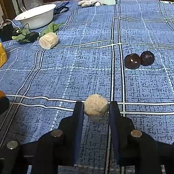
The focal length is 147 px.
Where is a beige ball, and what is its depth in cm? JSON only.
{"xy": [96, 107], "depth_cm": 11.5}
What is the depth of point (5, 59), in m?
0.306
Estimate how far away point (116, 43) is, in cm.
29.9
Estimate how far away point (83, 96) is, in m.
0.200
